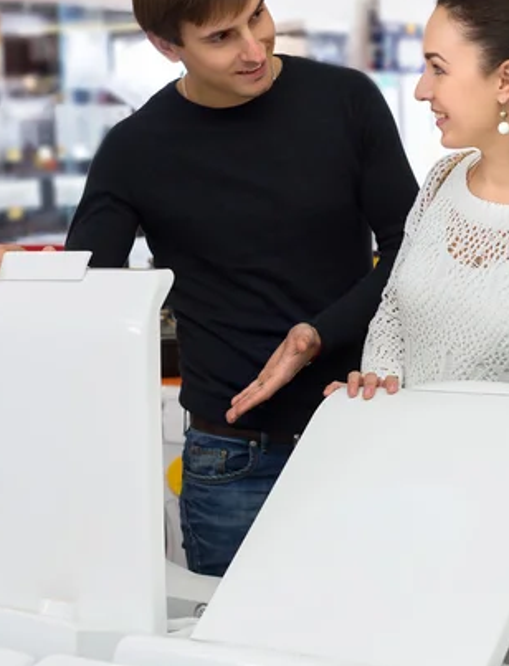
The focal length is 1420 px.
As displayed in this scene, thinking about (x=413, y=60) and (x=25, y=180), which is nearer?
(x=25, y=180)

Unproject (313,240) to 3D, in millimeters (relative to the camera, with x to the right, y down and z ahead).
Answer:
(93, -147, 2264)

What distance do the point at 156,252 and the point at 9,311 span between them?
596 millimetres

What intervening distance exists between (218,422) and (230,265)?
26cm

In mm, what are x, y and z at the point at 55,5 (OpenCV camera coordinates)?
(-1584, -2605, 11417)

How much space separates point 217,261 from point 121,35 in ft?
32.8

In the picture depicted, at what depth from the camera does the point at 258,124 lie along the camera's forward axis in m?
2.28

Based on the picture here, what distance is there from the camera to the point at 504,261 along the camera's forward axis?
6.15ft

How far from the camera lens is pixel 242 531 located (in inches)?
90.8

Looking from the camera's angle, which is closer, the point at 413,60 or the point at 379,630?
the point at 379,630

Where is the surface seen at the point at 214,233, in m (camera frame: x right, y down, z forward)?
(-0.06, -0.16, 2.27)

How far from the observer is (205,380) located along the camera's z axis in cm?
236

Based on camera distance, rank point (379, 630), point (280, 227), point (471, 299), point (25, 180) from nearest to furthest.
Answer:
point (379, 630), point (471, 299), point (280, 227), point (25, 180)

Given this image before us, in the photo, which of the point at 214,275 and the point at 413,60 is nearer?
the point at 214,275

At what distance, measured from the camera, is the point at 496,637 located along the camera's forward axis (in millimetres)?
1487

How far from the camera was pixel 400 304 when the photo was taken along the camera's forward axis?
2.01 meters

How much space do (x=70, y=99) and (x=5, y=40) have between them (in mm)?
802

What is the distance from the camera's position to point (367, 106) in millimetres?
2288

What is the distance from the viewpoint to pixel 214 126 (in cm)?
228

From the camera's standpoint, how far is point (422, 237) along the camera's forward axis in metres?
2.00

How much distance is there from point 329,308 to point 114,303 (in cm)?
56

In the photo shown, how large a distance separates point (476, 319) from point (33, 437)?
1.97 feet

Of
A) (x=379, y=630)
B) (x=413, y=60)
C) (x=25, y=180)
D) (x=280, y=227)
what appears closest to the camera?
(x=379, y=630)
